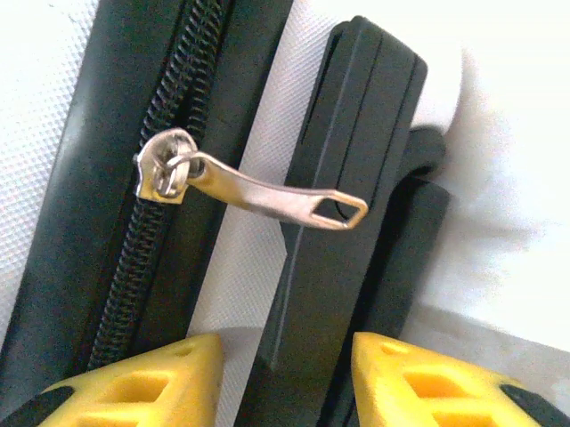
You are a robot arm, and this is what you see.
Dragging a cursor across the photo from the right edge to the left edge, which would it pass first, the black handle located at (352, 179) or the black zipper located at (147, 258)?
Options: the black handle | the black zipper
the black handle

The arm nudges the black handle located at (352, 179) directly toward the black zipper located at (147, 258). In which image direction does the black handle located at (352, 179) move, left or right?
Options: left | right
left

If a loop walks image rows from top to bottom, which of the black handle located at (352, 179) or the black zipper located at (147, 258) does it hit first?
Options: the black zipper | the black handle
the black handle

